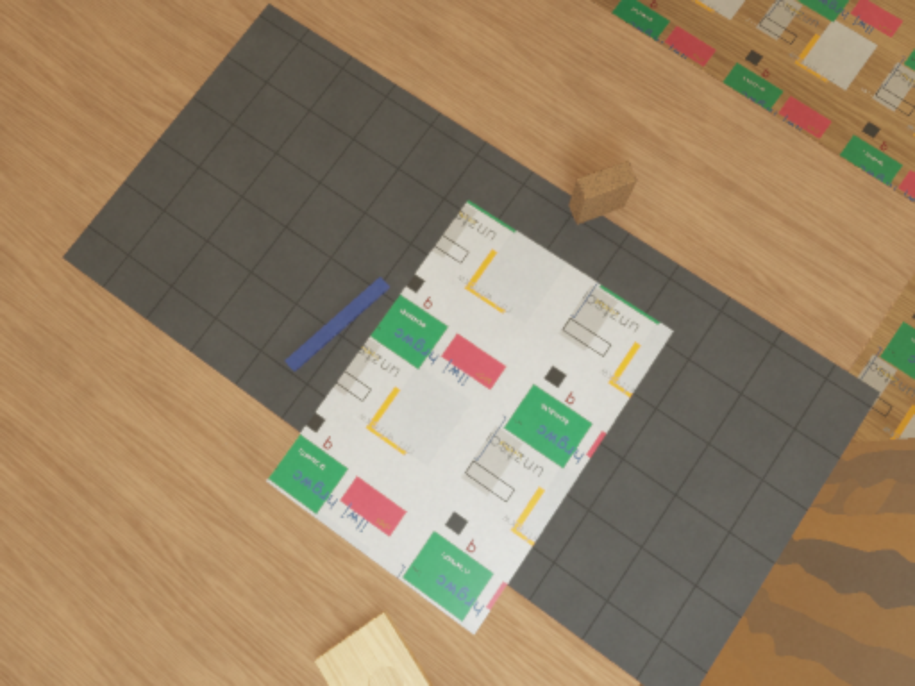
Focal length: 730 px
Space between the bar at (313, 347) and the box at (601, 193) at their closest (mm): 172 millimeters
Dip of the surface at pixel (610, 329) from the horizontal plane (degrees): 0 degrees
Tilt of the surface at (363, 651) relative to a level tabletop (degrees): 0 degrees
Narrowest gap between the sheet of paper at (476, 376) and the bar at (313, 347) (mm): 11 millimeters
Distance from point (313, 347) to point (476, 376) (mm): 141 millimeters
